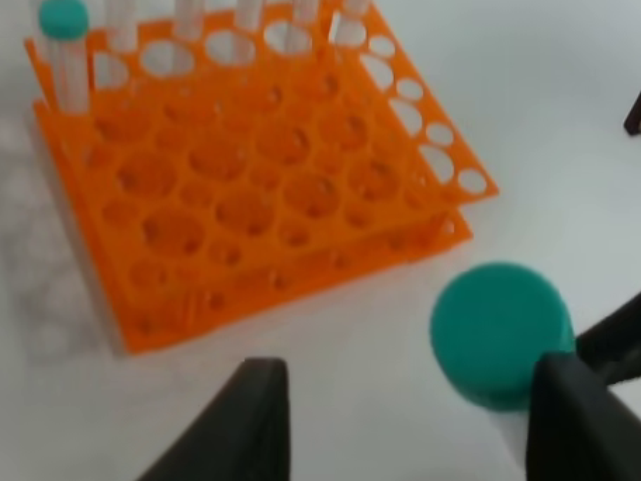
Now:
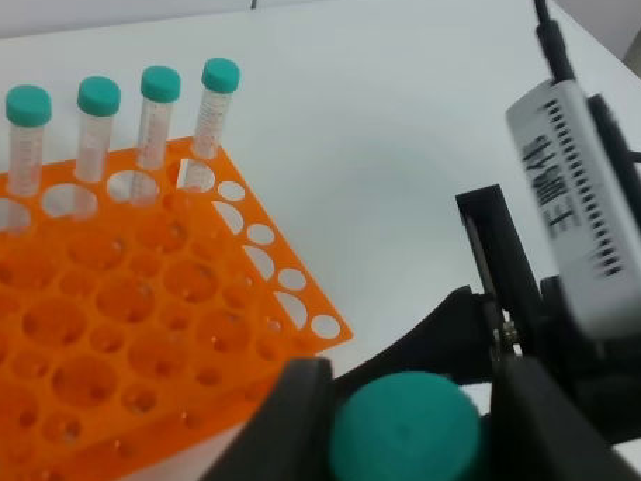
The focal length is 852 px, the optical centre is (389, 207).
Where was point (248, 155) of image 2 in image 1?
[398, 15]
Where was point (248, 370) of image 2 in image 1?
[394, 217]
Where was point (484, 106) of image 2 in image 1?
out of view
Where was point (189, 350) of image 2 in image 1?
[339, 195]
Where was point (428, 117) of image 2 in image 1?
out of view
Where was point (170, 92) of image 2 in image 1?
out of view
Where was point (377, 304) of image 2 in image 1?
[523, 167]
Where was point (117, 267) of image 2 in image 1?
[273, 113]
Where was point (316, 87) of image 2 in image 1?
out of view
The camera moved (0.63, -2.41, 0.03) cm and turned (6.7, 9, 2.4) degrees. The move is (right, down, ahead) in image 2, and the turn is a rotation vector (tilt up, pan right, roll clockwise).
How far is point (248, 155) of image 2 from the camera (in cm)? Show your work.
Same point in image 1: (398, 15)
Lens distortion: small
Corrected for the turn = (398, 15) rotated by (-6.7, -9, -2.4) degrees = (258, 119)
Parallax in y = 119 - 155 = -36 px
Pixels from centre = 119 - 207 = -88 px
Depth = (focal length · move down - pixels from centre · move ahead) / parallax = (852 · (-2.41) - (-88) · 0.03) / (-36) = (-2053.32 - (-2.64)) / (-36) = -2050.68 / (-36) = 57.0 cm
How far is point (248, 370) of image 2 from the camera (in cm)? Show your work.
Same point in image 1: (394, 217)
Lens distortion: small
Corrected for the turn = (394, 217) rotated by (-6.7, -9, -2.4) degrees = (261, 321)
Parallax in y = 321 - 370 = -49 px
Pixels from centre = 321 - 207 = 114 px
Depth = (focal length · move down - pixels from centre · move ahead) / parallax = (852 · (-2.41) - 114 · 0.03) / (-49) = (-2053.32 - 3.42) / (-49) = -2056.74 / (-49) = 42.0 cm
